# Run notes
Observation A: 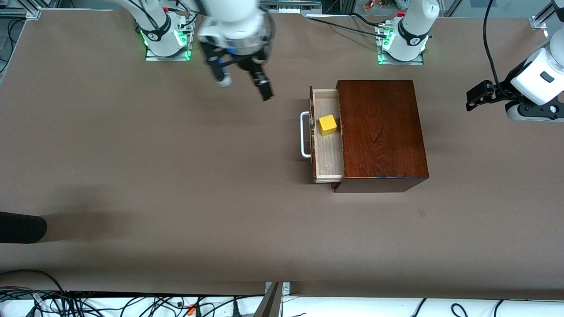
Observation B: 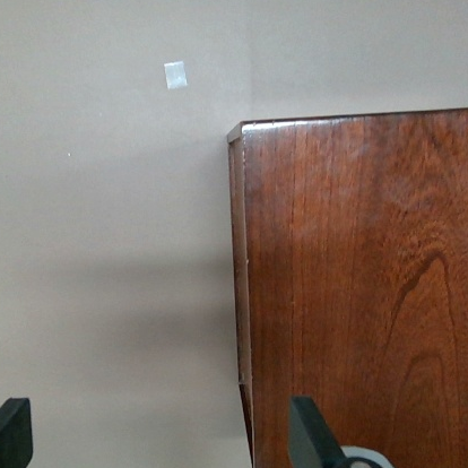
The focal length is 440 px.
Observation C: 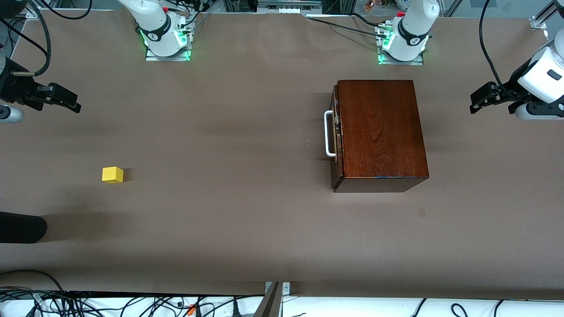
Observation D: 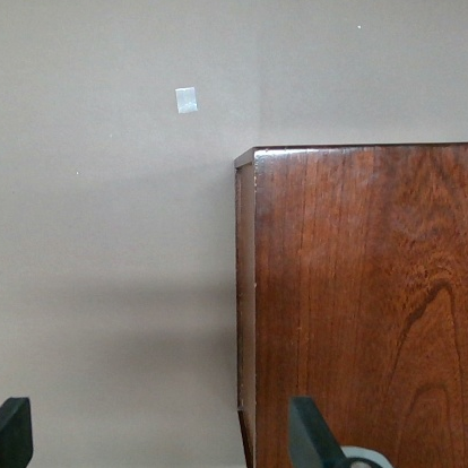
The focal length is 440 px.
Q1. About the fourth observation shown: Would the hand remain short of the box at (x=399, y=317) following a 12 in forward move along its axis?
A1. nope

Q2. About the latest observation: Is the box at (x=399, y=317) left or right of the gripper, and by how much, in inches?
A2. right: 7.4 in

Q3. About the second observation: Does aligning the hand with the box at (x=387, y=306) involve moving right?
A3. yep

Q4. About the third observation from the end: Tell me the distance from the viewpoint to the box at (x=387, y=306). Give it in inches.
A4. approx. 14.4 in

